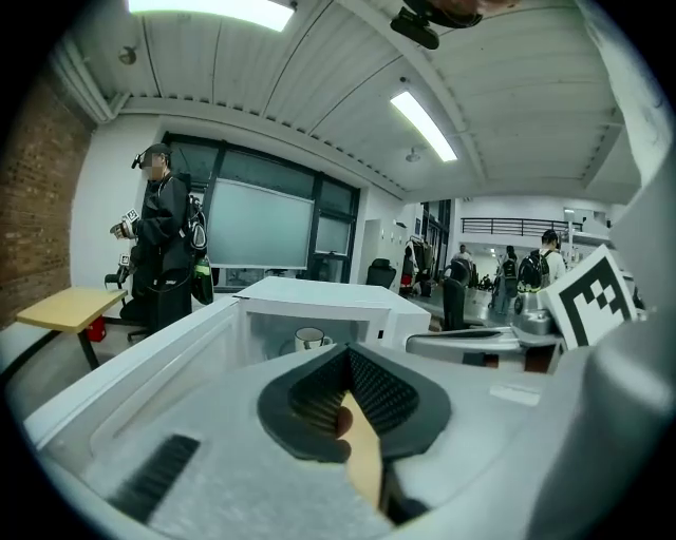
Would point (390, 247) be farther from the viewpoint than the white cup @ (310, 338)?
A) Yes B) No
Answer: A)
How do point (381, 275) and point (343, 275) compare, which is closer to the camera?
A) point (343, 275) B) point (381, 275)
Answer: B)
the depth at point (229, 257)?
A) 100 centimetres B) 757 centimetres C) 385 centimetres D) 196 centimetres
Answer: D)
What's the range from the camera to point (361, 121)?
A) 275 centimetres B) 159 centimetres
Answer: B)
Camera distance of point (358, 137)?
A) 23 centimetres B) 190 centimetres C) 94 centimetres D) 46 centimetres
Answer: B)
How far back from the lens is point (354, 278)?
A) 142 centimetres B) 299 centimetres
Answer: B)
